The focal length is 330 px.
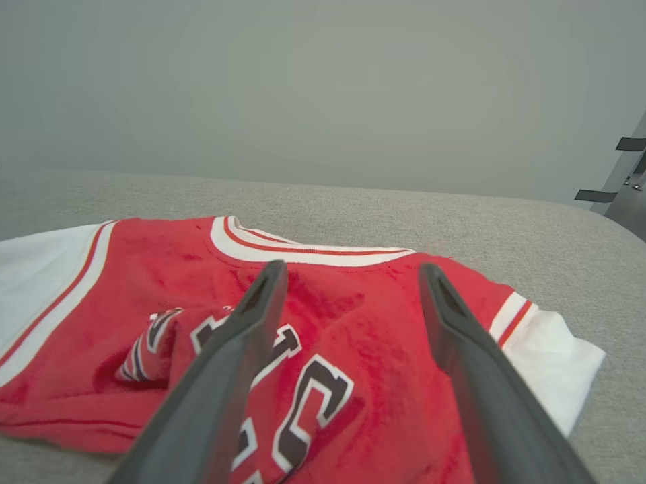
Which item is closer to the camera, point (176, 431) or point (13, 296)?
point (176, 431)

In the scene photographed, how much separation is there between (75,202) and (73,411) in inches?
9.52

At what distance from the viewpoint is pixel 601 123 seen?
0.449 meters

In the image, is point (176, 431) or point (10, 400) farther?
point (10, 400)

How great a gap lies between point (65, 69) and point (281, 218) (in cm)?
50.6

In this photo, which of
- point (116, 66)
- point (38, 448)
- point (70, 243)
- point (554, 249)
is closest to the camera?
point (38, 448)

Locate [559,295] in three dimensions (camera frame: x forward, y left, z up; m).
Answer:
(0.231, -0.173, -0.039)

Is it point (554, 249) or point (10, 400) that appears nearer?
point (10, 400)

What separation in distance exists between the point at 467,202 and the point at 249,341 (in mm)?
331

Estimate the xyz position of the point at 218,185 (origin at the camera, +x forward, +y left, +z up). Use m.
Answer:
(0.365, 0.114, 0.061)

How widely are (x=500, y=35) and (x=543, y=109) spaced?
4.89 inches

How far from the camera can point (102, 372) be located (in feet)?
0.489

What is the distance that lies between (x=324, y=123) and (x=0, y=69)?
1.815ft

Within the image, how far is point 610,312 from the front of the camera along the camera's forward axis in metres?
0.221

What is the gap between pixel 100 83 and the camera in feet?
1.751

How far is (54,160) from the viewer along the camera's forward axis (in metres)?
0.645

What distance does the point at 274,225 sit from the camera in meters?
0.292

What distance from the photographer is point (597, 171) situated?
49.4cm

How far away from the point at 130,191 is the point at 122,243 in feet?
0.433

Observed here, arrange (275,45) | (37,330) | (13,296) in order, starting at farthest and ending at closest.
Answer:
(275,45)
(13,296)
(37,330)

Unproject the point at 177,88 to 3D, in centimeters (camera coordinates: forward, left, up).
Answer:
(51.9, 22.5, 24.0)

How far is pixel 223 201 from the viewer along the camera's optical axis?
12.92 inches

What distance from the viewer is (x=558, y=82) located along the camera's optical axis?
16.85 inches
